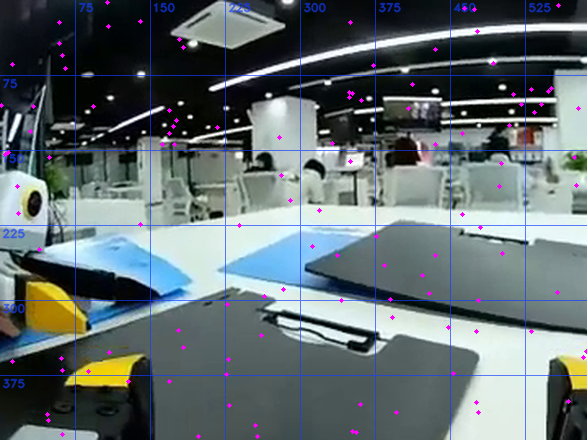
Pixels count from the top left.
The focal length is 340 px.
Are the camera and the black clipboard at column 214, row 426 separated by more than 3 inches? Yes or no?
Yes
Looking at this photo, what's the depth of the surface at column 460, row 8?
Around 119.7 inches
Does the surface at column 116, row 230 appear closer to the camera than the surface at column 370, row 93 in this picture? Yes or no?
Yes
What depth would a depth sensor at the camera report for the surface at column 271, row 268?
Around 17.7 inches
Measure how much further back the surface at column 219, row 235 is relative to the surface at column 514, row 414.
Around 23.4 inches
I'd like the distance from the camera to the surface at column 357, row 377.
Around 7.2 inches
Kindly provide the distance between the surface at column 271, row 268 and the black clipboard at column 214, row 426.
Around 12.0 inches
